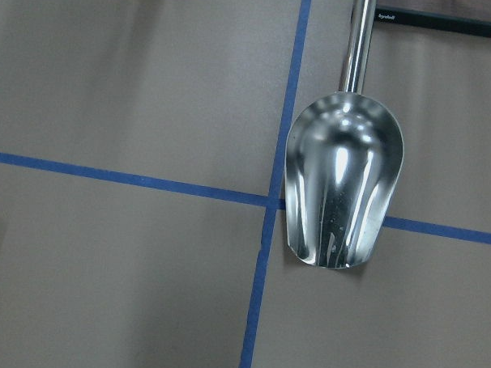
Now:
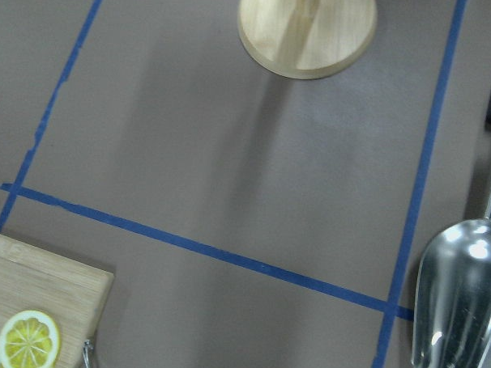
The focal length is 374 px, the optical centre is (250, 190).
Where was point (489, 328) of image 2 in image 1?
[359, 201]
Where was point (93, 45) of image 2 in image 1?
out of view
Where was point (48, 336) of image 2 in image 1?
out of view
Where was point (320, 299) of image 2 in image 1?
[203, 203]
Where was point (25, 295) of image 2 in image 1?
out of view
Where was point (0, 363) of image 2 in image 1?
out of view
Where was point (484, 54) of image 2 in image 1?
out of view
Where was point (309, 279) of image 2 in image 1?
[191, 186]
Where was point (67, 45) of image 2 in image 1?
out of view
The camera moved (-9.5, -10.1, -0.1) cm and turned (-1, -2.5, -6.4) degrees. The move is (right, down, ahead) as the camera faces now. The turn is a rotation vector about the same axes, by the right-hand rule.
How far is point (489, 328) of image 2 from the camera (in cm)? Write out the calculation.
In image 1: (359, 201)
Lens distortion: small
With the camera's turn undone = (359, 201) rotated by (1, 2.5, 6.4) degrees = (375, 208)
Shift in y = 208 − 328 = -120 px
Pixels from centre = 208 − 190 = 18 px
Depth = (focal length × move down − pixels from centre × move ahead) ÷ shift = (374 × (-10.1) − 18 × (-0.1)) ÷ (-120) = (-3777.4 − (-1.8)) ÷ (-120) = -3775.6 ÷ (-120) = 31.5 cm
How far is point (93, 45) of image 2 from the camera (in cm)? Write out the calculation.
In image 1: out of view, so can't triangulate
Estimated depth ≈ 43.4 cm
